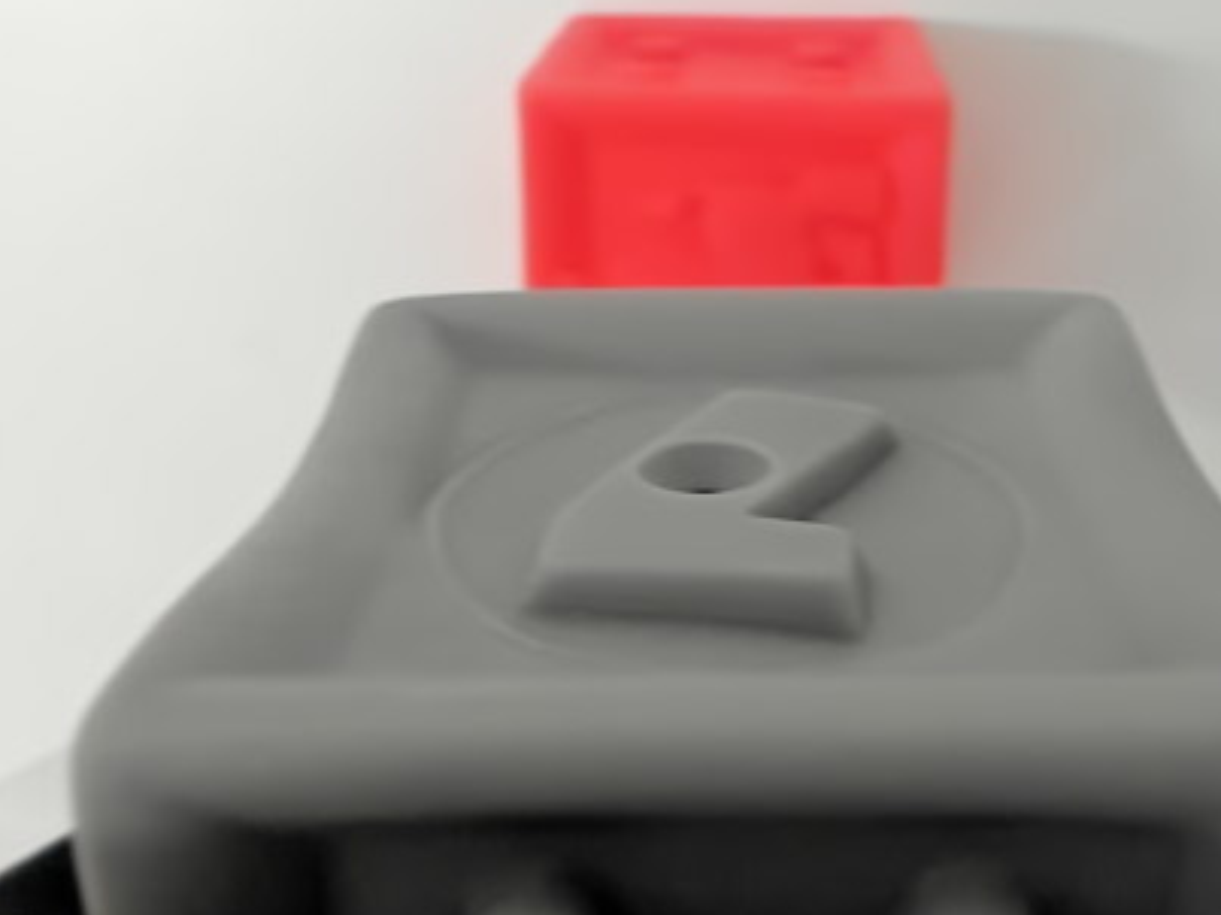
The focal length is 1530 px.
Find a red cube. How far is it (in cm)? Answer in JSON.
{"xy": [701, 149], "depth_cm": 19.1}
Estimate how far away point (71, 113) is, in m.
0.24
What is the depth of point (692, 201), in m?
0.19
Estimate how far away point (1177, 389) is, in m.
0.25
